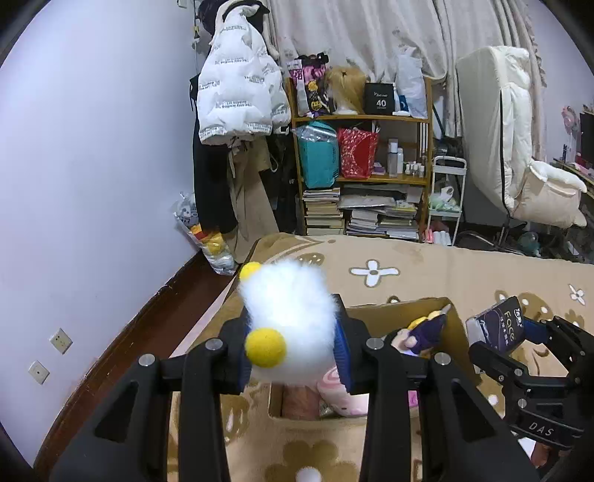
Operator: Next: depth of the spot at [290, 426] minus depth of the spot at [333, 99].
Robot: roughly -0.784 metres
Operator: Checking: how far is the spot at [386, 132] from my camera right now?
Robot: roughly 1.107 metres
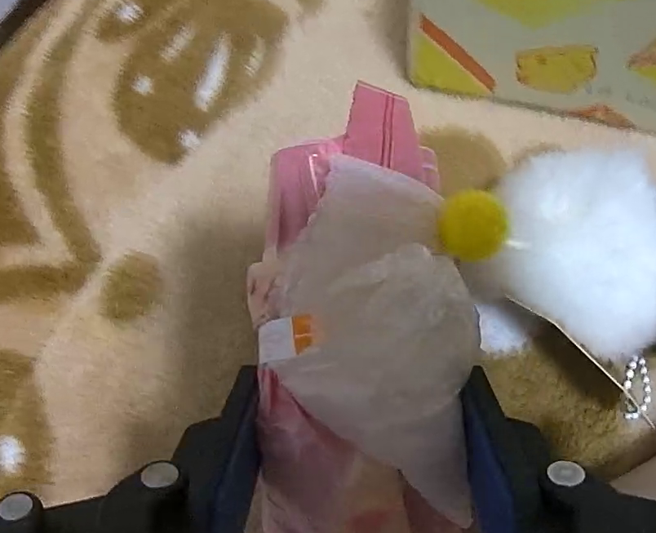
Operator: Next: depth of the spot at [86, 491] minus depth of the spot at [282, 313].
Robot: roughly 0.034 metres
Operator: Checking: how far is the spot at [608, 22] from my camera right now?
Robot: roughly 0.120 metres
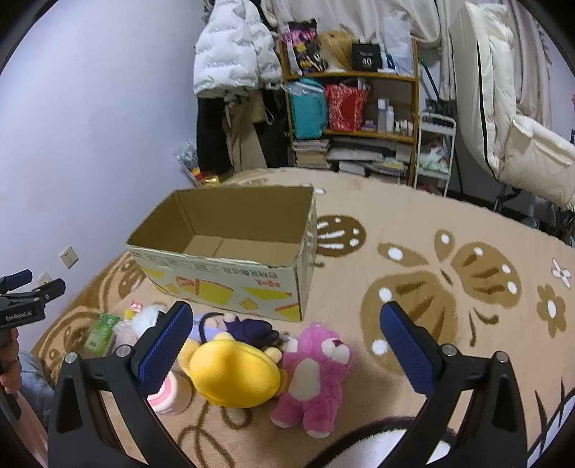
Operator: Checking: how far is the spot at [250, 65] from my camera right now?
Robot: roughly 0.745 metres
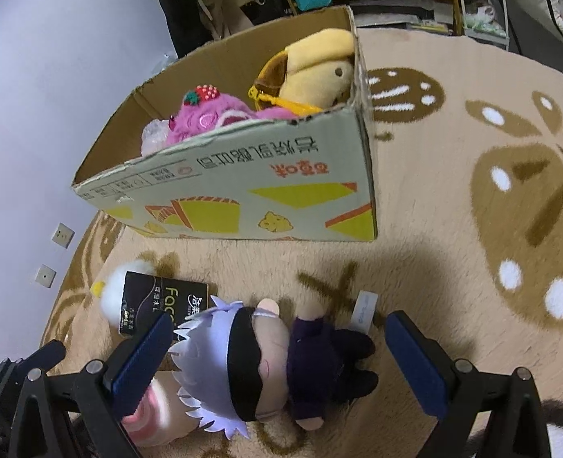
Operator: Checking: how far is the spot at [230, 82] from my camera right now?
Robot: roughly 0.215 metres
